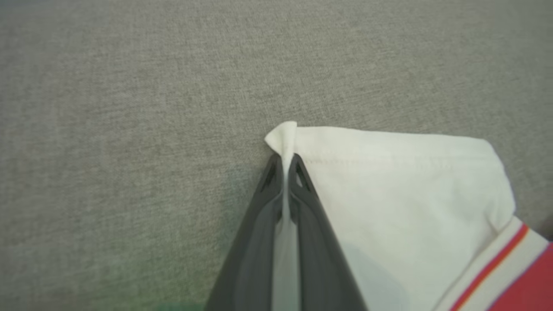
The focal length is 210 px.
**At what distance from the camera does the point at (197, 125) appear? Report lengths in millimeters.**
90 mm

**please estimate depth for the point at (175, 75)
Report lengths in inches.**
3.8 in

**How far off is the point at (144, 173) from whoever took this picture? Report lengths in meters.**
0.081 m

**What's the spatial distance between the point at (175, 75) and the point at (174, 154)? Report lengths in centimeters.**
3.8 cm

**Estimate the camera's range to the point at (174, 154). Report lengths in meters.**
0.085 m

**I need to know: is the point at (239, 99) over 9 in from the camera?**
no

